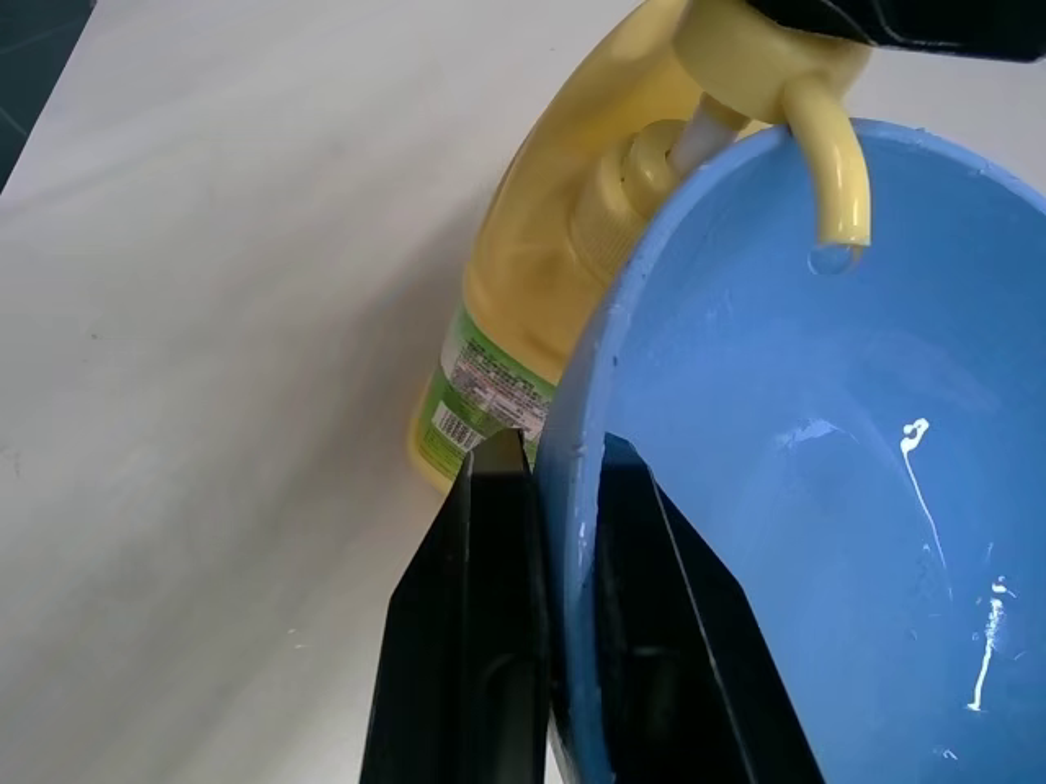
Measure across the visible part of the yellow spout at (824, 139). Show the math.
Actual size ≈ 2.4 cm
Edges: (806, 74), (855, 247)
Size in pixels = √((855 − 806)² + (247 − 74)²) = 180 px
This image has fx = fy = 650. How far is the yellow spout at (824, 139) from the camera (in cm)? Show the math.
Depth = focal length × actual size / size in pixels = 650 × 2.4 / 180 = 8.7 cm
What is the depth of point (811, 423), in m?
0.139
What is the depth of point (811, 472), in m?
0.138
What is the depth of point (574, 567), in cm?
6.5
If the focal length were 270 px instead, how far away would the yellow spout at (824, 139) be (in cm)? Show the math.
Depth = focal length × actual size / size in pixels = 270 × 2.4 / 180 = 3.6 cm
